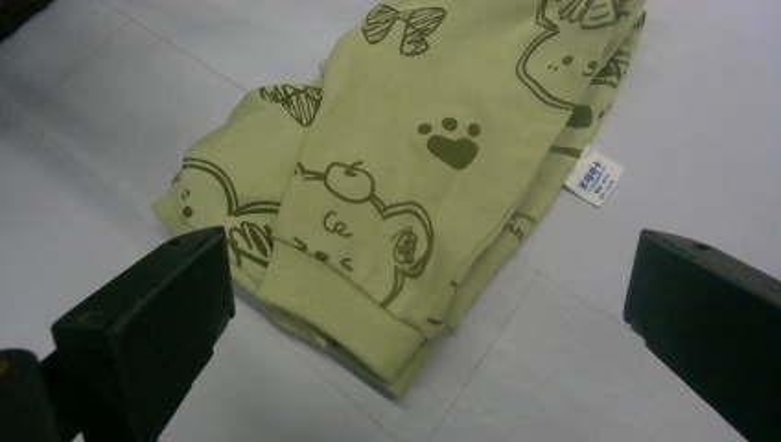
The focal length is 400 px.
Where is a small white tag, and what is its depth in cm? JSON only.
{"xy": [594, 175], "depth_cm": 19.2}
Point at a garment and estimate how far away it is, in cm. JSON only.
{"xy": [406, 157], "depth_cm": 18.0}
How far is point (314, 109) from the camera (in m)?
0.20
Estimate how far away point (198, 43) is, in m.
0.25
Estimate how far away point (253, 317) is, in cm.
18.5
